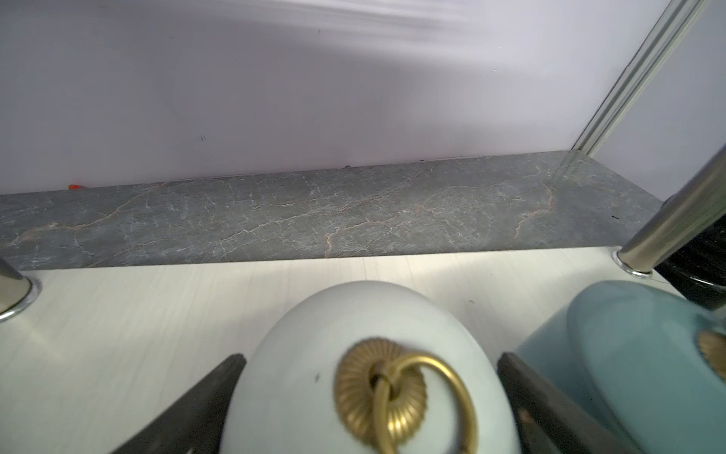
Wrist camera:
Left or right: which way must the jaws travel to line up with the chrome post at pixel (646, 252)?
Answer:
right
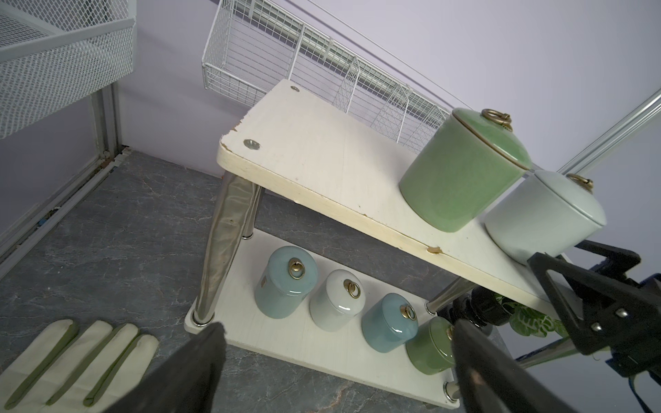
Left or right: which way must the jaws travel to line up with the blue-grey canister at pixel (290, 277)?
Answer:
left
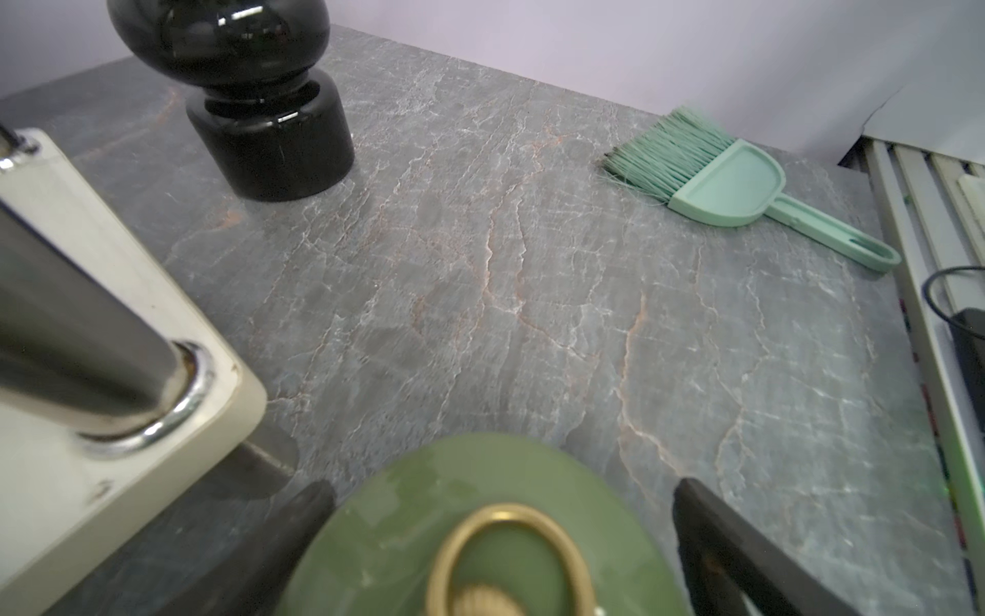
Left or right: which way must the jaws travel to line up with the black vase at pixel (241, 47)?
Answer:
left
